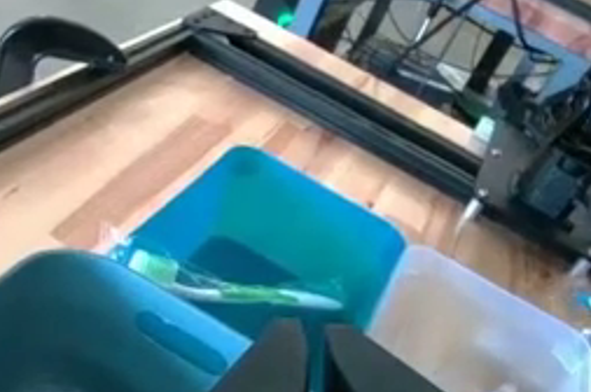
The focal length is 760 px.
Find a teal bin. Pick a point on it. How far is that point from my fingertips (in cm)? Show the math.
Where the fingertips would meet: at (315, 369), depth: about 11.0 cm
Teal bin: at (258, 227), depth: about 51.8 cm
Forward = object depth - fingertip depth = 51.8 - 11.0 = 40.8 cm
Right of the fingertips: about -0.1 cm
Down from the fingertips: about -2.6 cm
Distance = sqrt(forward^2 + right^2 + down^2) = sqrt(40.8^2 + (-0.1)^2 + (-2.6)^2) = 40.9 cm
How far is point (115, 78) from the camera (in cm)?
62.7
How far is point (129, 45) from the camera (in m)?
0.66
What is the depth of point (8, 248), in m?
0.44
